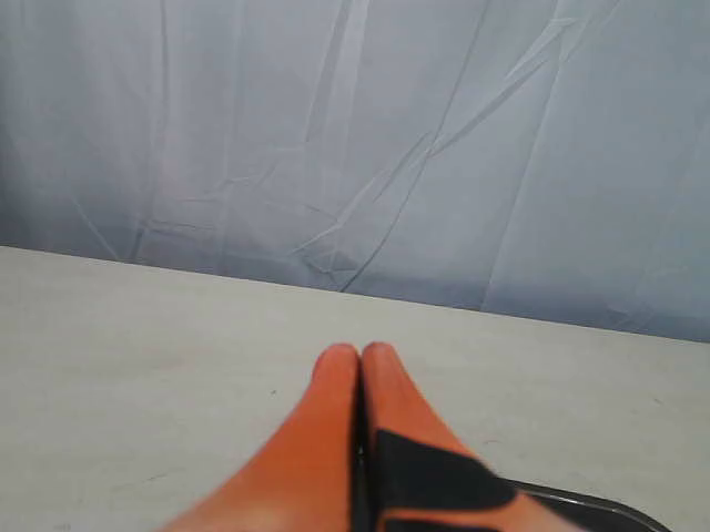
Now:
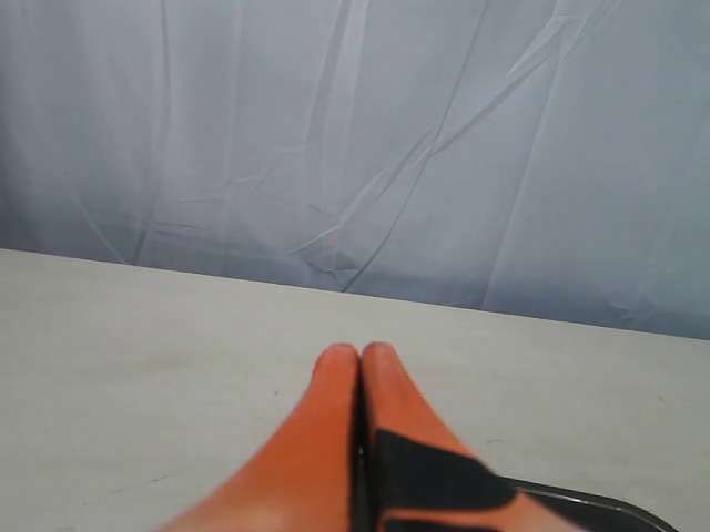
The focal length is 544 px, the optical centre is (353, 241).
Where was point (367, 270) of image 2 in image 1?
[366, 271]
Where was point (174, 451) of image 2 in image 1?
[170, 451]
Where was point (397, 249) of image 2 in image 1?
[396, 250]
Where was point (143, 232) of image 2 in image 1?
[141, 231]
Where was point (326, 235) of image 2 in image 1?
[325, 235]
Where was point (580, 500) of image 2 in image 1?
[576, 501]
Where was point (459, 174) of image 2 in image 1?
[459, 175]
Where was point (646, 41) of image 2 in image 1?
[646, 44]
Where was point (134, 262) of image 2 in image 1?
[132, 261]
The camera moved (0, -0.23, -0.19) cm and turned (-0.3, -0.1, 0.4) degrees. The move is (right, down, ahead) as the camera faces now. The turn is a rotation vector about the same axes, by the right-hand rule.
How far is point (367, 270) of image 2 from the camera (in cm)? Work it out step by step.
In image 1: (366, 271)
Lens distortion: small
Without the rotation = (366, 271) rotated by (0.3, 0.1, -0.4) degrees = (367, 268)
Shift in y = 268 − 270 = -2 px, too small to triangulate
Depth by eye ≈ 75.9 cm
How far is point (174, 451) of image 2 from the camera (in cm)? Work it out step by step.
In image 1: (170, 451)
Lens distortion: small
Without the rotation = (170, 451) rotated by (0.3, 0.1, -0.4) degrees = (173, 449)
Shift in y = 449 − 451 = -2 px, too small to triangulate
Depth by eye ≈ 39.5 cm
